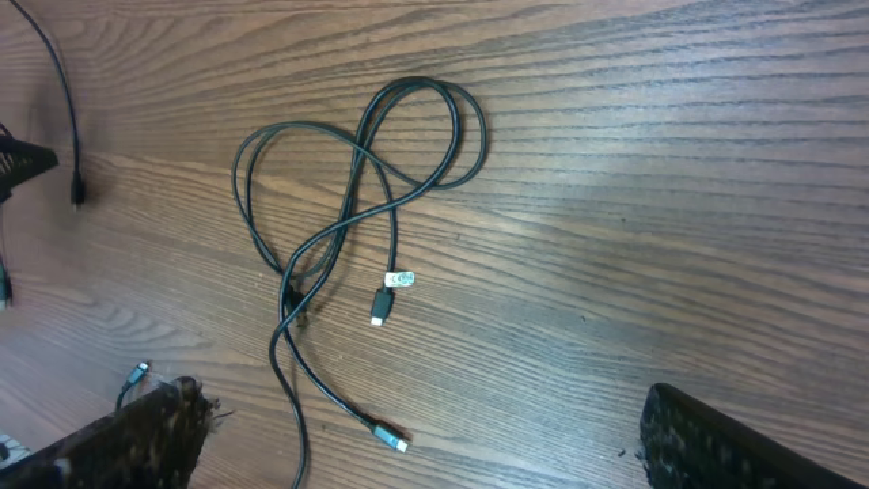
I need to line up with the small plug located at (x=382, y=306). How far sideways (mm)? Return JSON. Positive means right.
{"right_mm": -36}

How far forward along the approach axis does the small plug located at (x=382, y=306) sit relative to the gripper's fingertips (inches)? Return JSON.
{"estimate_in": 7.7}

